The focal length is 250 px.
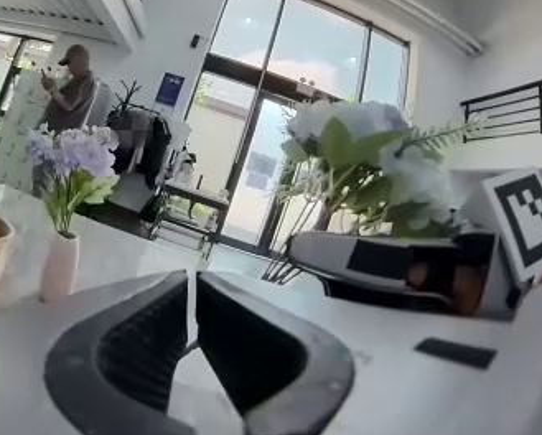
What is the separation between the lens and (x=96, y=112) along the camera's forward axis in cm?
239.0

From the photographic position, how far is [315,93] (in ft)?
12.372

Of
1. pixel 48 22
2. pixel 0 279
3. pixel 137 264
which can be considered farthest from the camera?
pixel 48 22

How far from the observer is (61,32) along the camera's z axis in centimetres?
220.6

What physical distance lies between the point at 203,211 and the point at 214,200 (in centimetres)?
24.9

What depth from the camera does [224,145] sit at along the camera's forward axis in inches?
139.78

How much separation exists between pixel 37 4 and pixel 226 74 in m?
3.278

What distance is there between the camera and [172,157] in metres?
2.995

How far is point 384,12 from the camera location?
360.1cm

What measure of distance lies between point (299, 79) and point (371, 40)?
5.962 ft

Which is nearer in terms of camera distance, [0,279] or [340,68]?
[0,279]

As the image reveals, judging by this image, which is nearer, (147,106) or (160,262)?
(160,262)

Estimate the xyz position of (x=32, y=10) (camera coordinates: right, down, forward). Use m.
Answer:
(-3.632, -3.163, 1.821)

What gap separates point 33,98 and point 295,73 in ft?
12.938

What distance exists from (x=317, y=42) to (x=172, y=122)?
2.835 m

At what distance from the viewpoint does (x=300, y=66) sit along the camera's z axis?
11.915ft

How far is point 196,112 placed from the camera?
10.913 feet

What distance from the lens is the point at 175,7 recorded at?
2.676 meters

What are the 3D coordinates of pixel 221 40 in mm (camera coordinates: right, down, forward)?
(-623, -2701, 3177)

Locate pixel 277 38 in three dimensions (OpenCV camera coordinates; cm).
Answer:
(26.9, -280.4, 343.2)

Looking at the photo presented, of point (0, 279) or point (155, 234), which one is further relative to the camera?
point (155, 234)

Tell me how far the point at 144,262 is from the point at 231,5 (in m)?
4.287

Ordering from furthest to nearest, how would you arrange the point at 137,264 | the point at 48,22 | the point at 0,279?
the point at 48,22, the point at 137,264, the point at 0,279
